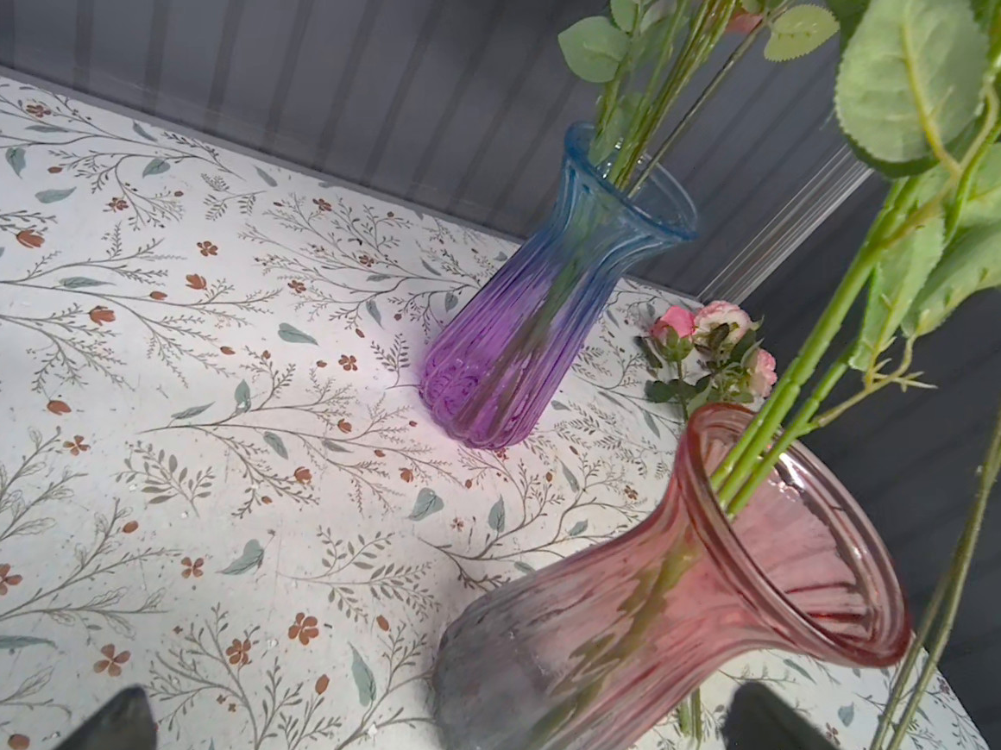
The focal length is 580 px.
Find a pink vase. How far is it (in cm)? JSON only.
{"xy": [569, 660], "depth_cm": 25.6}
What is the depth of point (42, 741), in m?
0.246
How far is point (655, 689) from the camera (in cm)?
24.0
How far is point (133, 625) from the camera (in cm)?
28.6
